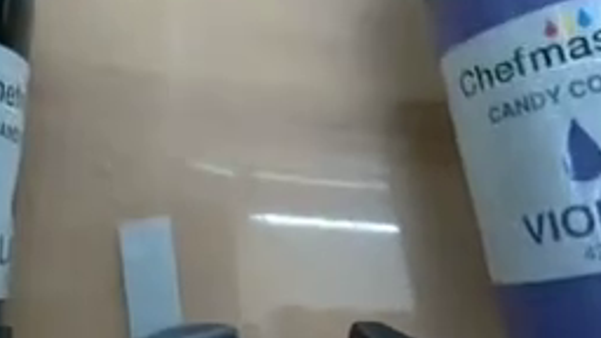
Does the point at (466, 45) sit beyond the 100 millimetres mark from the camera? yes
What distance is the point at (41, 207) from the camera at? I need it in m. 0.134 metres
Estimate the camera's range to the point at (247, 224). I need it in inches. 5.6 inches
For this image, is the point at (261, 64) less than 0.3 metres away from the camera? yes
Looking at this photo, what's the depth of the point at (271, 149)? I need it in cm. 14.4 centimetres
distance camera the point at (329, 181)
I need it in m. 0.145 metres
